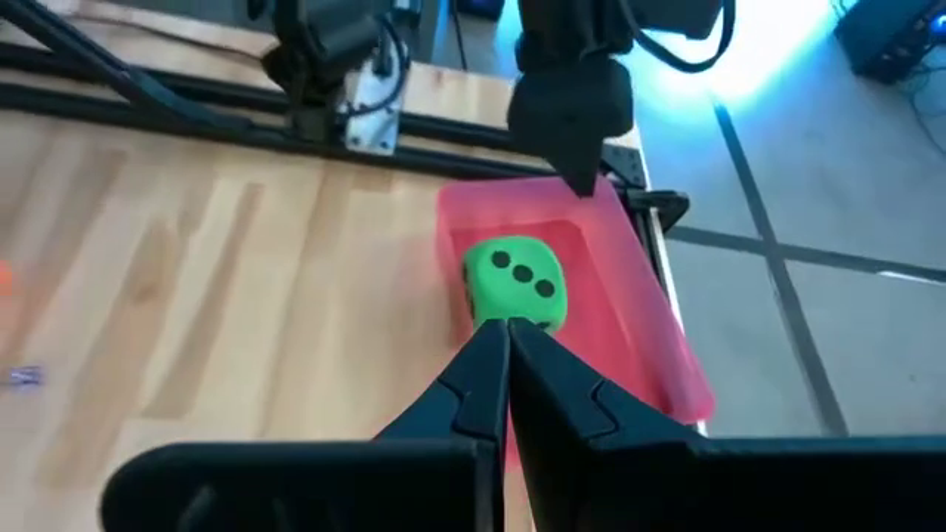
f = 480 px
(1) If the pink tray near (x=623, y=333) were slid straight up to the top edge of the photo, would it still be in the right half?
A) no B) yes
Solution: B) yes
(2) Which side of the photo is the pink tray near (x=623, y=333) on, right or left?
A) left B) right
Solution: B) right
